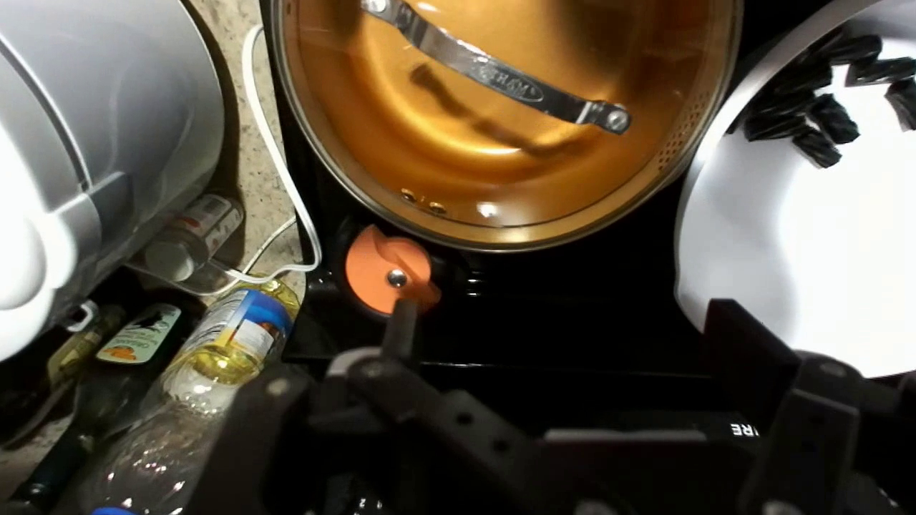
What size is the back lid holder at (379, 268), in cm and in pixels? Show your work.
Real size ≈ 6.2 cm
Edge pixels: (345, 256), (440, 295)
Size in pixels = √((440 − 345)² + (295 − 256)²) = 103 px
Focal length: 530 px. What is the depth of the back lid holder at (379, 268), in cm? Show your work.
Depth = focal length × real size ÷ size in pixels = 530 × 6.2 ÷ 103 = 31.9 cm
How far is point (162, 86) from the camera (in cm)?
36.3
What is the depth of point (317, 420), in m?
0.110
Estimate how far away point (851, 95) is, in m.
0.386
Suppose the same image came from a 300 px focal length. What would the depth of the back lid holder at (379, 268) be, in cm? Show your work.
Depth = focal length × real size ÷ size in pixels = 300 × 6.2 ÷ 103 = 18.1 cm
